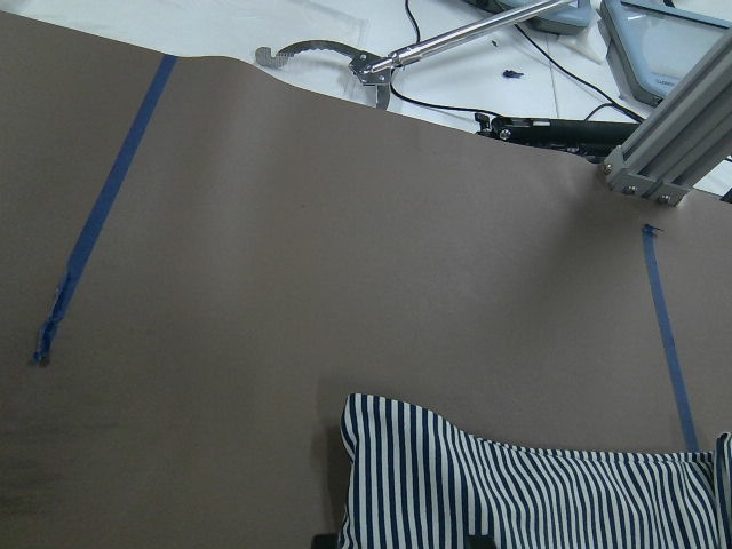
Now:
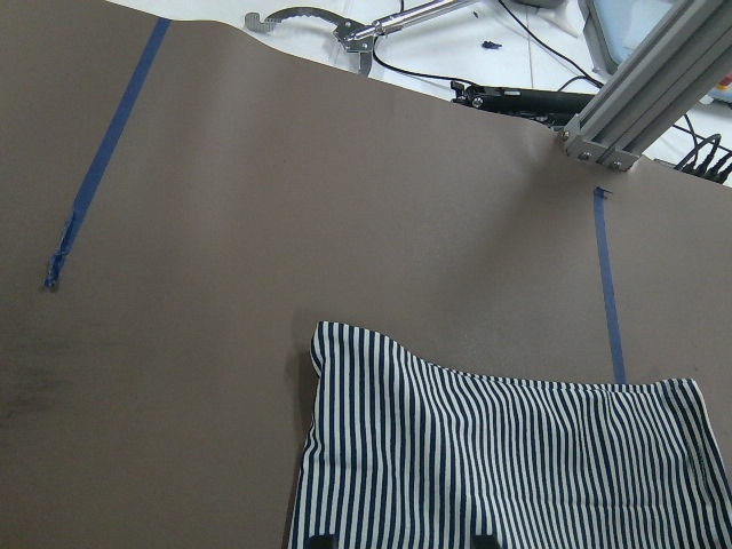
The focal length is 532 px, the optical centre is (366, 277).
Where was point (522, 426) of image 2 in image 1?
[589, 510]
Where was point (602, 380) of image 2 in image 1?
[671, 446]
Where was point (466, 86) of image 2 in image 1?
[491, 118]
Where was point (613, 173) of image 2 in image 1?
[661, 208]
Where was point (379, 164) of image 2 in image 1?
[407, 205]
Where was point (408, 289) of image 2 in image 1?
[447, 348]
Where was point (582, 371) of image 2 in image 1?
[648, 436]
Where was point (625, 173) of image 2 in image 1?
[674, 207]
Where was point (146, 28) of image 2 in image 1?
[151, 66]
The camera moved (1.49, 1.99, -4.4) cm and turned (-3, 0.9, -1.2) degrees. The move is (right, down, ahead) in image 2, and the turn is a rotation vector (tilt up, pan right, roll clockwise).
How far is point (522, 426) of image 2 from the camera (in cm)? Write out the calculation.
Same point in image 1: (589, 510)
Lens distortion: small
Corrected for the turn = (589, 510) rotated by (3, -0.9, 1.2) degrees = (570, 481)
Parallax in y = 481 - 426 = 55 px
Pixels from centre = 481 - 277 = 204 px
Depth = (focal length * move down - pixels from centre * move ahead) / parallax = (532 * 1.99 - 204 * (-4.4)) / 55 = (1058.68 - (-897.6)) / 55 = 1956.28 / 55 = 35.6 cm
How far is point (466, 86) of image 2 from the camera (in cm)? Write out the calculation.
Same point in image 1: (491, 118)
Lens distortion: small
Corrected for the turn = (491, 118) rotated by (3, -0.9, 1.2) degrees = (488, 90)
Parallax in x = 488 - 466 = 22 px
Pixels from centre = 488 - 366 = 122 px
Depth = (focal length * move right - pixels from centre * move ahead) / parallax = (532 * 1.49 - 122 * (-4.4)) / 22 = (792.68 - (-536.8)) / 22 = 1329.48 / 22 = 60.4 cm
